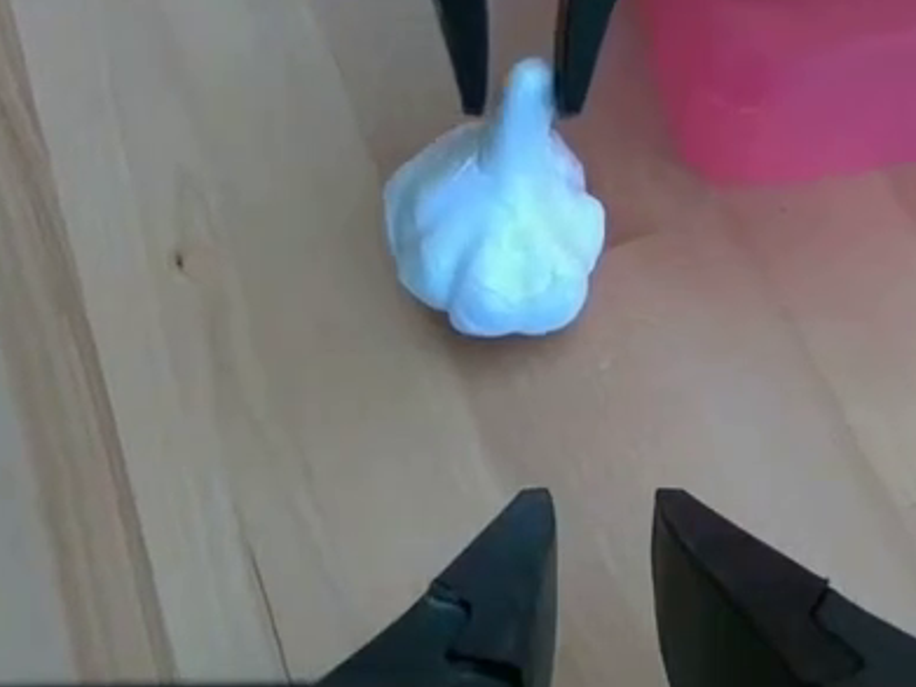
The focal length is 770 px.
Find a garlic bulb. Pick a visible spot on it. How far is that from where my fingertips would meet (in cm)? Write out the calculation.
Where the fingertips would meet: at (618, 523), depth ≈ 10.9 cm
Garlic bulb: at (490, 207), depth ≈ 17.9 cm
Forward = object depth − fingertip depth = 17.9 − 10.9 = 7.0 cm
Right of the fingertips ≈ -2.3 cm
Down from the fingertips ≈ -6.2 cm
Distance = √(forward² + right² + down²) = √(7.0² + (-2.3)² + (-6.2)²) = 9.6 cm
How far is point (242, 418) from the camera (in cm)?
21.6
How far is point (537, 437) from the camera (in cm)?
21.0
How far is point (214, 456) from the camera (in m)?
0.213
